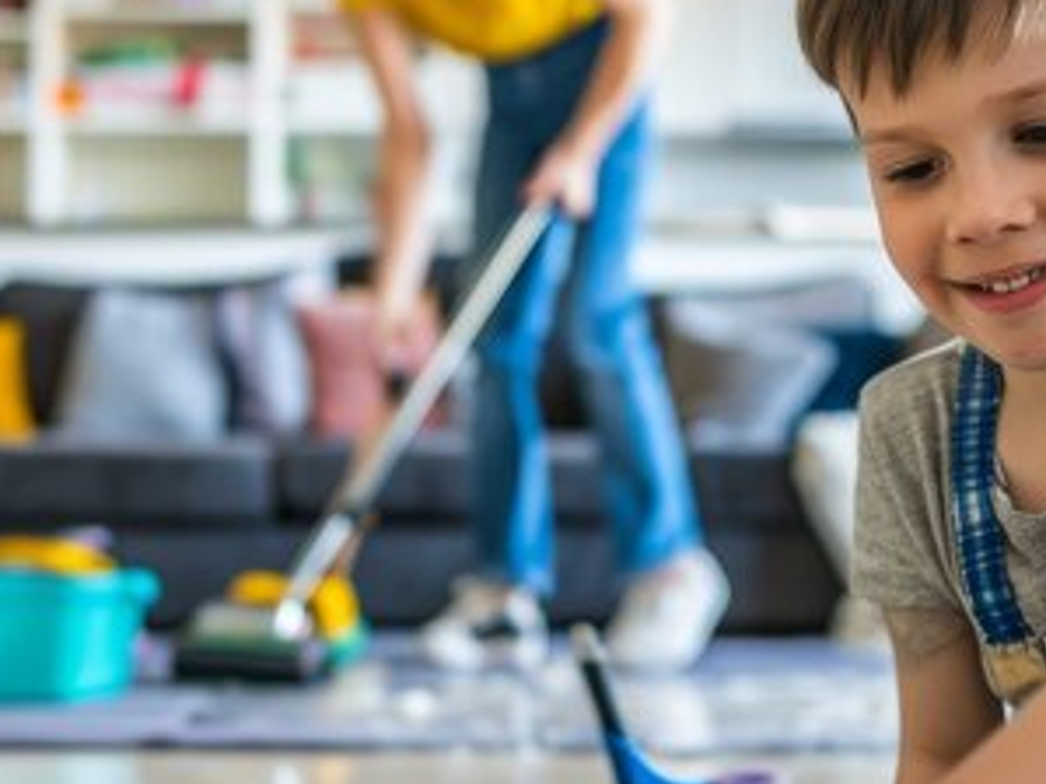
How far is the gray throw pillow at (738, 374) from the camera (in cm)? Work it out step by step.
Opposite edges: (664, 363), (835, 363)
True size ≈ 33.5 cm
Apparent size = 835 - 664 = 171 px
Focal length ≈ 2010 px
Depth = focal length · true size / apparent size = 2010 · 33.5 / 171 = 393.8 cm
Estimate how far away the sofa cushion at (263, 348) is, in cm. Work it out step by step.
Opposite edges: (251, 284), (280, 437)
True size ≈ 32.7 cm
Apparent size = √((280 - 251)² + (437 - 284)²) = 156 px
Depth = focal length · true size / apparent size = 2010 · 32.7 / 156 = 421.3 cm
